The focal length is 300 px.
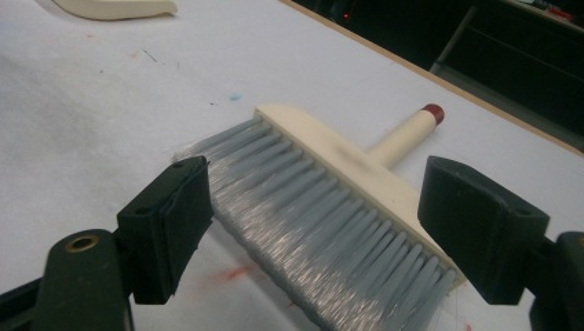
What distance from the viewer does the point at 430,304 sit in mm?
136

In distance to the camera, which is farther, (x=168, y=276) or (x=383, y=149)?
(x=383, y=149)

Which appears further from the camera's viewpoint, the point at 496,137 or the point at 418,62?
the point at 418,62

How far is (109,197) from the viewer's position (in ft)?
0.496

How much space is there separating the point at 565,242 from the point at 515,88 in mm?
1707

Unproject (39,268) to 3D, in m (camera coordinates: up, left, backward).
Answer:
(-0.042, 0.103, -0.121)

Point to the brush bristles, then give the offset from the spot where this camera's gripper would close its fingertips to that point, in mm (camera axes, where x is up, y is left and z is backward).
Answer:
(324, 221), offset (-23, -8, -45)

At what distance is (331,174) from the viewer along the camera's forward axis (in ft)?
0.591

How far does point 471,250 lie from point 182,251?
0.074 meters

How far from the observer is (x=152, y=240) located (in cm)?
6.5

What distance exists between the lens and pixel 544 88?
4.366 ft

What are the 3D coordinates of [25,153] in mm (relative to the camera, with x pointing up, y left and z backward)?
(6, 140, -156)

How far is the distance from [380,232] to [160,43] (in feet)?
0.838

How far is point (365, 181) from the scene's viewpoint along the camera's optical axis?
0.577 ft

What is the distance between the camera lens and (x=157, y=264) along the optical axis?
0.066m

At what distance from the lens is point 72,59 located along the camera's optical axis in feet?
0.735

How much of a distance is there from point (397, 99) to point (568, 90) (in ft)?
4.814

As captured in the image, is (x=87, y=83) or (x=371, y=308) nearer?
(x=371, y=308)
